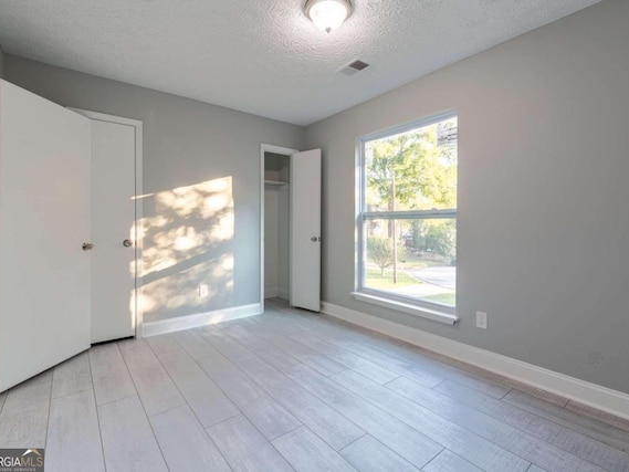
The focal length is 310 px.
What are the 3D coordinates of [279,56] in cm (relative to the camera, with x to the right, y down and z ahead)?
(-28, -146, 253)

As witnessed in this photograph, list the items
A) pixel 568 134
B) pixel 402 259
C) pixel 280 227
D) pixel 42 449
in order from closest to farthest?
pixel 42 449 → pixel 568 134 → pixel 402 259 → pixel 280 227

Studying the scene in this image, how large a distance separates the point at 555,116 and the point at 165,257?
11.7ft

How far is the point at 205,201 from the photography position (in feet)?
11.5

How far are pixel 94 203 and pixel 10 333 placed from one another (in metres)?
1.19

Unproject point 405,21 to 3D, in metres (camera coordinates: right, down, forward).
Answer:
(0.61, -1.44, 2.05)

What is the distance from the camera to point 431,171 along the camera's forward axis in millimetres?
2878

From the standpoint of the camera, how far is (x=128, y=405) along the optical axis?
196 centimetres

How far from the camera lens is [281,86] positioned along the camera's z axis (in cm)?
308

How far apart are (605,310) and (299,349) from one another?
7.33 feet

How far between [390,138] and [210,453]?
10.0 feet

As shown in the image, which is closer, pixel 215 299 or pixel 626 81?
pixel 626 81

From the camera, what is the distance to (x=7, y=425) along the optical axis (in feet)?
5.86

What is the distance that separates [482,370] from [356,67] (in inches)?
107

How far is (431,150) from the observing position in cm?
286

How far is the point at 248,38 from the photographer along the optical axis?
2281 mm

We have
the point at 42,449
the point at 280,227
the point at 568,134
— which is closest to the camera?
the point at 42,449

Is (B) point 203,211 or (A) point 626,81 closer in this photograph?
(A) point 626,81

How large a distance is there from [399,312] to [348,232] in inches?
43.4

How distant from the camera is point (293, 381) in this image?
2.22m

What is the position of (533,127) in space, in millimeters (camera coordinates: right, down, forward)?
(1554, -767, 2115)

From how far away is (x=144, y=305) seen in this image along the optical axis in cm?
316

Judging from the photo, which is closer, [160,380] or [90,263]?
[160,380]
